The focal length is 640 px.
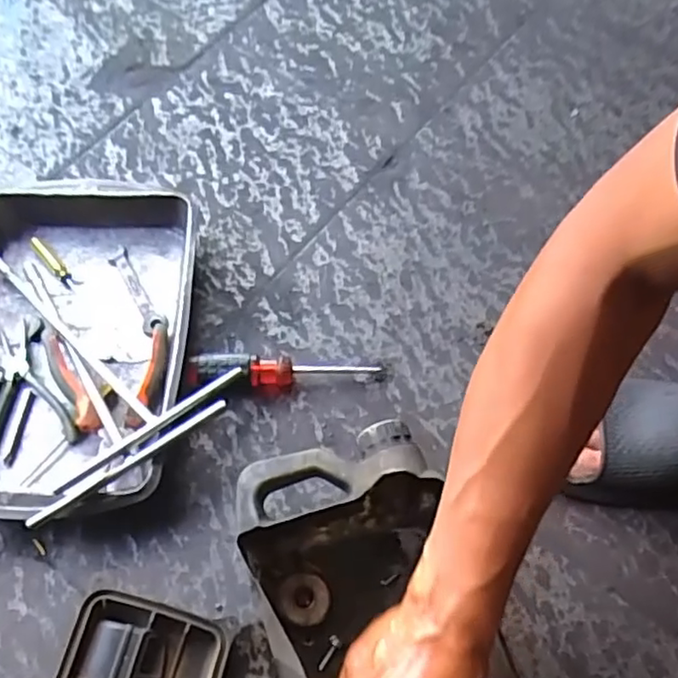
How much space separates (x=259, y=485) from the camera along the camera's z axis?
1.656 ft

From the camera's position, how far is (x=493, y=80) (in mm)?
805

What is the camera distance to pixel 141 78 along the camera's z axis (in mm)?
815

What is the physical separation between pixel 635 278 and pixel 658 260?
0.058 feet

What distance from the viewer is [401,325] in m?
0.66

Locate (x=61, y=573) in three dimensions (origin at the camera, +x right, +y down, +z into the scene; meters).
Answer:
(-0.248, 0.211, 0.538)

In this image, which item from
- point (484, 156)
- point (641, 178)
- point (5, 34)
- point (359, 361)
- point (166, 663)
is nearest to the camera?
point (641, 178)

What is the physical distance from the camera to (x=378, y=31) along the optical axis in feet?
2.78

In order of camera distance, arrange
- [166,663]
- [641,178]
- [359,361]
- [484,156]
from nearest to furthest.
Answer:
1. [641,178]
2. [166,663]
3. [359,361]
4. [484,156]

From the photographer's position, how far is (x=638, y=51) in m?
0.84

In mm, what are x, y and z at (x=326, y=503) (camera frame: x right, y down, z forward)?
(-12, 153, 570)

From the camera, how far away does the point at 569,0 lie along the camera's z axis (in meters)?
0.88

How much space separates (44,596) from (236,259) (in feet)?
1.25

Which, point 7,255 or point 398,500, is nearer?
point 398,500

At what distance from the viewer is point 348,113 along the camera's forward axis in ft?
2.58

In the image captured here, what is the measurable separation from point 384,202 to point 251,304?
189mm

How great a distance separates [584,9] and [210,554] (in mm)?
799

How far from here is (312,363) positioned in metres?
0.63

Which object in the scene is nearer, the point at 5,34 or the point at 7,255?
the point at 7,255

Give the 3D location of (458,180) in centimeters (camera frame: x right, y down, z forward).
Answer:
(12.9, -16.8, 74.0)

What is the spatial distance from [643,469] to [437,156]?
40.5 cm

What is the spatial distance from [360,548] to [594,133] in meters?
0.54

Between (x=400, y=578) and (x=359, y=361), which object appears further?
(x=359, y=361)
